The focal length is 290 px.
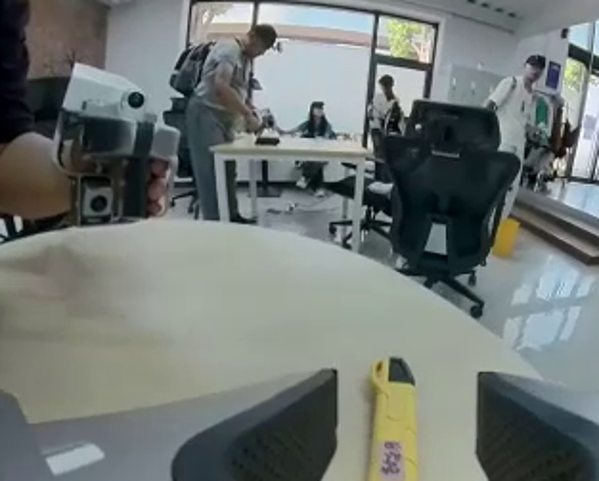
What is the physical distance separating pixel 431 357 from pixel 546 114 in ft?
16.024

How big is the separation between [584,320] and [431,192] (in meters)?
1.308

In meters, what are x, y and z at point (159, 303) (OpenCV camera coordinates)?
(-0.169, 0.073, 0.355)

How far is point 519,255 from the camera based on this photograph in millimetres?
1925

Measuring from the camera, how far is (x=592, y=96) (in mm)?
3123

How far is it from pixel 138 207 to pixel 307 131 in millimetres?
3814

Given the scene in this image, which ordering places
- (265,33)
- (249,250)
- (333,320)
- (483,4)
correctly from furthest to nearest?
(483,4) → (265,33) → (249,250) → (333,320)

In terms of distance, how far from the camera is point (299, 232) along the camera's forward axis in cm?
263.2

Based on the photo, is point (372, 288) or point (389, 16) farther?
point (389, 16)

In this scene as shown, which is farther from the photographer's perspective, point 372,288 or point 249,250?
point 249,250

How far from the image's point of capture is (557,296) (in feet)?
4.473

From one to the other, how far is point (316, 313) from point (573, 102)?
610.0 cm

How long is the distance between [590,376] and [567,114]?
4691 mm

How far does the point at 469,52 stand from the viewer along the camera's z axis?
3182mm

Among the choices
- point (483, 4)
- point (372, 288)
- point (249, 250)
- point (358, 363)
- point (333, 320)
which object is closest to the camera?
point (358, 363)

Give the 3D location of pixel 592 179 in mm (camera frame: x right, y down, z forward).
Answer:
(5714, -1302, 3746)

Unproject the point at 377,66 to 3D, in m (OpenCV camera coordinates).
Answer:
(0.965, -2.497, 3.660)

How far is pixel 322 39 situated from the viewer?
3.597 meters

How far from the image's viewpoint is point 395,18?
10.955ft

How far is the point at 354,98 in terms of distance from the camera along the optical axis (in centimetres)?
389.0

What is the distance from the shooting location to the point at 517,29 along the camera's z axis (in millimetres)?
2839

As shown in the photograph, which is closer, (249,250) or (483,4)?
(249,250)

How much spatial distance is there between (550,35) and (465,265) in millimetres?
4824
